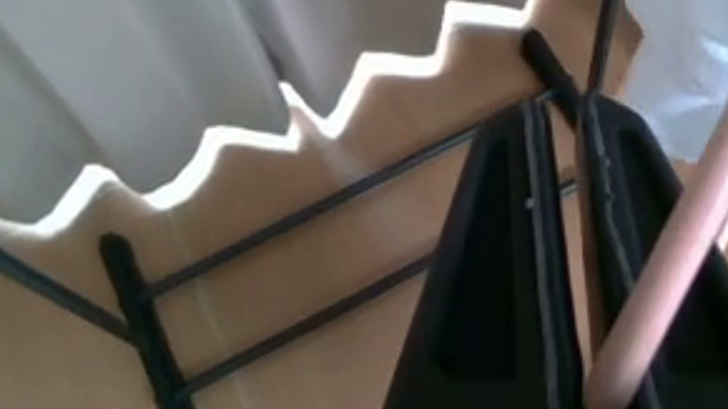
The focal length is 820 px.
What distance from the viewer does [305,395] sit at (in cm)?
126.4

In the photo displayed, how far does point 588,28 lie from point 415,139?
37.4 centimetres

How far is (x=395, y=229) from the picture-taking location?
133.8cm

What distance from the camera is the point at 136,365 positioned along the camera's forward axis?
1.327 m

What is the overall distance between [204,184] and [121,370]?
1.043ft

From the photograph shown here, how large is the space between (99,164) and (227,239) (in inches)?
8.84

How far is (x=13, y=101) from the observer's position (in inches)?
45.58

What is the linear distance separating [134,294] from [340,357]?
334 millimetres

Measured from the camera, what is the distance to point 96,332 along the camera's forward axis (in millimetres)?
1361

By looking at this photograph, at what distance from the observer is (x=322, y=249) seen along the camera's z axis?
4.417ft

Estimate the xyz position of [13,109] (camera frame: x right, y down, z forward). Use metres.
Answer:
(-0.455, -0.128, 1.168)

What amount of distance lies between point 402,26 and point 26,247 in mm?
705

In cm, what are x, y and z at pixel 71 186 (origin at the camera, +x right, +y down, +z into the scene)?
(-46.1, -3.1, 141.4)

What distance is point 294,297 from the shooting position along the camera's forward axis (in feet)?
4.335

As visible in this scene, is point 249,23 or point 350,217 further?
point 350,217

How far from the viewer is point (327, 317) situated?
1.292 meters

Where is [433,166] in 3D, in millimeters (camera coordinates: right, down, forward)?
(118, -64, 1369)

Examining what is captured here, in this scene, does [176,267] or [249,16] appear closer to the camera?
[249,16]

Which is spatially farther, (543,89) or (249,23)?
(543,89)

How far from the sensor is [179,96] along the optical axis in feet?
4.253

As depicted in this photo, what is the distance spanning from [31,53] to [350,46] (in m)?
0.510
